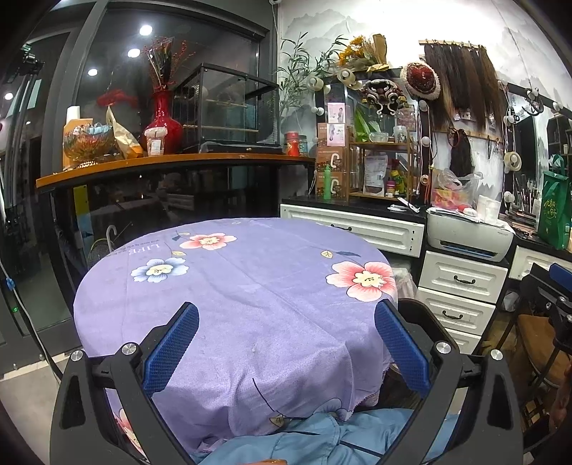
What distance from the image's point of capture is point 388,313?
0.095 meters

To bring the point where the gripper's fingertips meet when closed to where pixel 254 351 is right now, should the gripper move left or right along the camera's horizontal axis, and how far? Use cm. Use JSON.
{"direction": "left", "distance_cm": 3.6}

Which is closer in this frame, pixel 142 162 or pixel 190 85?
pixel 142 162

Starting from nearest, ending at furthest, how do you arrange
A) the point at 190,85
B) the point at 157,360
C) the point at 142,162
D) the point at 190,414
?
the point at 157,360
the point at 190,414
the point at 142,162
the point at 190,85

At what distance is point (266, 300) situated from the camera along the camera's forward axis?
333mm

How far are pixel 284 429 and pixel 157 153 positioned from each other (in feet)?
2.932

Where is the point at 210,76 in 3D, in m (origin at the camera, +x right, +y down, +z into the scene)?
(-0.402, -0.862, 0.864)

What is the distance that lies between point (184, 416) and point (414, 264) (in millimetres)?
997

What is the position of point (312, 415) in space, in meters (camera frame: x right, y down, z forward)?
(0.033, 0.227, 0.217)

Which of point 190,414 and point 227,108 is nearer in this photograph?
point 190,414

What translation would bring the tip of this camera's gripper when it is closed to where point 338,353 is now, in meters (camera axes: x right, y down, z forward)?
(0.060, 0.095, 0.094)

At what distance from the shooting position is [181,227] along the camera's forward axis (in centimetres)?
77.9

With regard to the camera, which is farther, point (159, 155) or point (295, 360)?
point (159, 155)

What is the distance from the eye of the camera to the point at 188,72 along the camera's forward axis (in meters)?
0.878

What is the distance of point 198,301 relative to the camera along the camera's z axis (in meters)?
0.323

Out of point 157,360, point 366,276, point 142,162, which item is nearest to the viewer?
point 157,360

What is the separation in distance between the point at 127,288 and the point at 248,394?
321 millimetres

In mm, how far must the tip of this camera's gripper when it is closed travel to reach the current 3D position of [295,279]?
271

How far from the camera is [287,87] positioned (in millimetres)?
1372

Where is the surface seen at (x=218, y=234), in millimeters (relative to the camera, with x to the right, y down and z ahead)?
(-217, -19, 680)

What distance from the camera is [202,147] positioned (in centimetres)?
89.2

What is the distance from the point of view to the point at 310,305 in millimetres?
320

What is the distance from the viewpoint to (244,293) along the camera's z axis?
0.351m

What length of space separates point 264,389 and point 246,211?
5.944ft

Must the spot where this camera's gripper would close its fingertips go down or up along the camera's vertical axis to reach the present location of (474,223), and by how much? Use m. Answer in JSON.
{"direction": "up", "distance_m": 0.100}

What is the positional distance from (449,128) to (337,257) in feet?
3.553

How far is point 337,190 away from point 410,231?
0.561m
